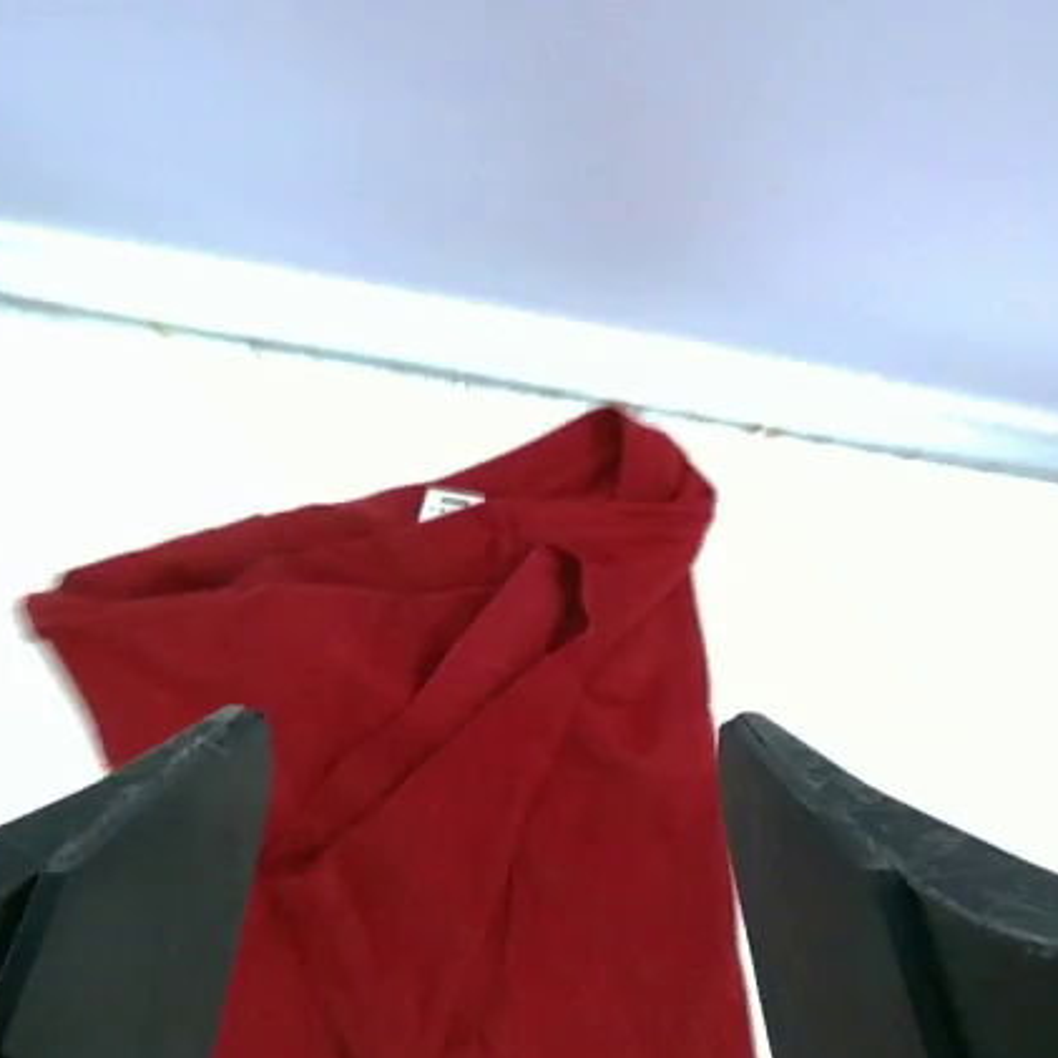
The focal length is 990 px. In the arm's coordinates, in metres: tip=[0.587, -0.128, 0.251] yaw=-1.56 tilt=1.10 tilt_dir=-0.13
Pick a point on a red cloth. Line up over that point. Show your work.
Red cloth: pixel (488, 1003)
Going straight down, the gripper lands at: (361, 779)
Offset right in the picture ≈ 0.050 m
Offset up in the picture ≈ -0.086 m
Picture right, in the arm's axes = (cos(yaw), sin(yaw)) = (cos(-1.56), sin(-1.56)) = (0.011, -1.000)
Picture up, in the arm's axes = (-sin(yaw), cos(yaw)) = (1.000, 0.011)
Move = offset right × picture right + offset up × picture up = 0.050 × (0.011, -1.000) + (-0.086) × (1.000, 0.011) = (-0.085, -0.051) m
New position = tip + move = (0.587, -0.128) + (-0.085, -0.051) = (0.502, -0.179) m
Distance to move = √((-0.085)² + (-0.051)²) = 0.099 m
Already lined up (within 0.02 m)? 0.099 ≥ 0.02, so no
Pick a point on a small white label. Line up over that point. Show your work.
Small white label: pixel (438, 503)
Going straight down, the gripper lands at: (361, 779)
Offset right in the picture ≈ 0.028 m
Offset up in the picture ≈ 0.110 m
Picture right, in the arm's axes = (cos(yaw), sin(yaw)) = (cos(-1.56), sin(-1.56)) = (0.011, -1.000)
Picture up, in the arm's axes = (-sin(yaw), cos(yaw)) = (1.000, 0.011)
Move = offset right × picture right + offset up × picture up = 0.028 × (0.011, -1.000) + 0.110 × (1.000, 0.011) = (0.110, -0.027) m
New position = tip + move = (0.587, -0.128) + (0.110, -0.027) = (0.697, -0.155) m
Distance to move = √(0.110² + (-0.027)²) = 0.113 m
Already lined up (within 0.02 m)? 0.113 ≥ 0.02, so no
